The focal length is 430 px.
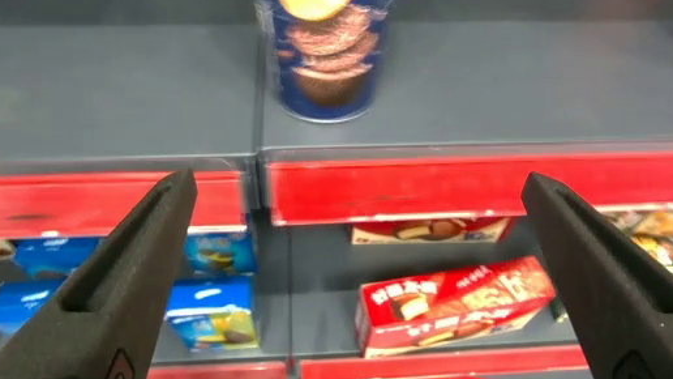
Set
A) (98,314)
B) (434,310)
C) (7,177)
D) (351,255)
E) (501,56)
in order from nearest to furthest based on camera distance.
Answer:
(98,314), (7,177), (501,56), (434,310), (351,255)

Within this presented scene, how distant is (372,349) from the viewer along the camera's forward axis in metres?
0.543

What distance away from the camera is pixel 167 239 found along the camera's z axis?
0.333 feet

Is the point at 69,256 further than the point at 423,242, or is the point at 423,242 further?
the point at 423,242

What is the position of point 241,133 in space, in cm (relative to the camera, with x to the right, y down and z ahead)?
(-6.1, -3.6, 27.5)

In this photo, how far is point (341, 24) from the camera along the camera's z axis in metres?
0.241

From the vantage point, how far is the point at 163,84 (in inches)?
11.72

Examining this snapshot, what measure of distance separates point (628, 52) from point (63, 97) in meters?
0.412

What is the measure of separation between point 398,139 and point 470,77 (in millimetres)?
81

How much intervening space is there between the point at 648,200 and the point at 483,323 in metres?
0.313

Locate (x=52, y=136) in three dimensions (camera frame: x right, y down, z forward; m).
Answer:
(-0.177, -0.033, 0.263)

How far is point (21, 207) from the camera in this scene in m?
0.255

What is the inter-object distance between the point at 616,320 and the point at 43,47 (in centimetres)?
38.3

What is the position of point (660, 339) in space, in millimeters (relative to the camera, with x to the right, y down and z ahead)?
(55, 25, 72)

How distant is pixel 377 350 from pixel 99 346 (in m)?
0.522

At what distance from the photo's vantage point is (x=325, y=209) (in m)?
0.278

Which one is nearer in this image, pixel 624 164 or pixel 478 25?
pixel 624 164

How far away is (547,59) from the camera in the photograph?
322mm

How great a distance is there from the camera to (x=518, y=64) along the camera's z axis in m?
0.318

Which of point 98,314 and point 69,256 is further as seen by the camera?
point 69,256

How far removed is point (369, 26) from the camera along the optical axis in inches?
9.64

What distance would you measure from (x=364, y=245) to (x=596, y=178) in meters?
0.434

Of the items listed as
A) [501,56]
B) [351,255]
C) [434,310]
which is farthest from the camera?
[351,255]
